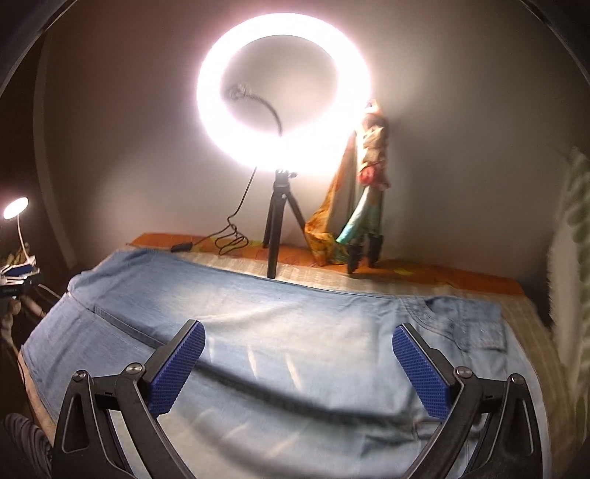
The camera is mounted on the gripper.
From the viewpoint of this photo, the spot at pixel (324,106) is 0.31 metres away.
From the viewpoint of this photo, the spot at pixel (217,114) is 0.29 metres away.
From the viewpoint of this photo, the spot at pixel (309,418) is 0.19 metres away.
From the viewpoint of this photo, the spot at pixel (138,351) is 0.25 metres away.
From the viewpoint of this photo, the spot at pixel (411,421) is 0.17 metres away.
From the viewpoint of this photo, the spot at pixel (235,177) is 0.46 metres away.
